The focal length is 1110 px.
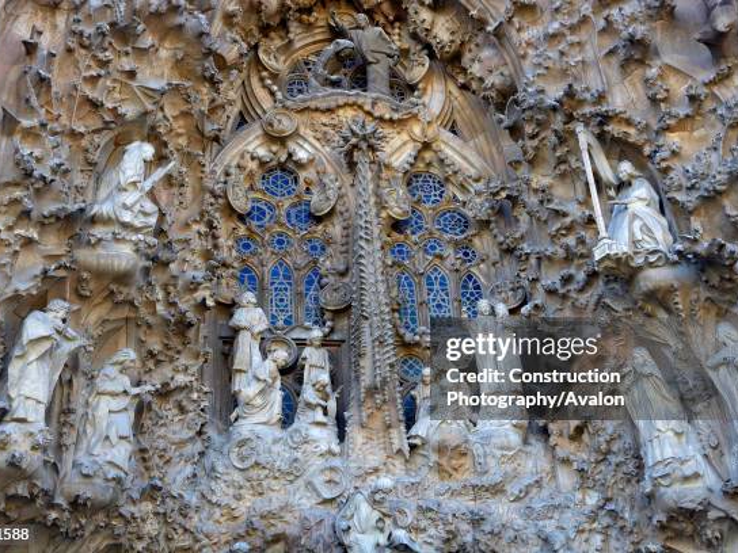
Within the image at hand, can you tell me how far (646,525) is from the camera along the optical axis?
937cm

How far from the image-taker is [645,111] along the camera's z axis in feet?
34.3

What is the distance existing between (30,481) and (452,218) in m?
5.59

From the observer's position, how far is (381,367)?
9.81 meters

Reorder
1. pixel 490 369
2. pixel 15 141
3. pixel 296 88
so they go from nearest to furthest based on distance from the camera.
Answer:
pixel 15 141
pixel 490 369
pixel 296 88

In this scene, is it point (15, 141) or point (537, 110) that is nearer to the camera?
point (15, 141)

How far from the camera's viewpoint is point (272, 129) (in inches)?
460

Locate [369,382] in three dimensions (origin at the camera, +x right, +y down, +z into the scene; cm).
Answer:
(1, 94, 974)

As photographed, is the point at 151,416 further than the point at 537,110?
No

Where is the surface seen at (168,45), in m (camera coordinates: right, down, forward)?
(-1.85, -2.14, 10.23)

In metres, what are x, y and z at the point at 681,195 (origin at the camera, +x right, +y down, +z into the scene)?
(2.76, -0.71, 9.79)

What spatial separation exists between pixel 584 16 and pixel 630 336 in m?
3.24

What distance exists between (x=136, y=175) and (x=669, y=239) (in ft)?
15.3

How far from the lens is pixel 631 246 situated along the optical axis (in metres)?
9.68

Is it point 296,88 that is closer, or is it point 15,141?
point 15,141

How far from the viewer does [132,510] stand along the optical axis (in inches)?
337

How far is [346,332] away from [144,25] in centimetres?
340

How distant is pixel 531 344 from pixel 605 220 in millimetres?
1363

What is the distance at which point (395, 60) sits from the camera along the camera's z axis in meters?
12.8

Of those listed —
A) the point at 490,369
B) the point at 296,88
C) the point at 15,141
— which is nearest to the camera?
the point at 15,141

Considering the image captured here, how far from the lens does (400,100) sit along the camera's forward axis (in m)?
12.7

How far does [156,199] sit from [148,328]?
1202 mm

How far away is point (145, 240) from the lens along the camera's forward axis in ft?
29.5
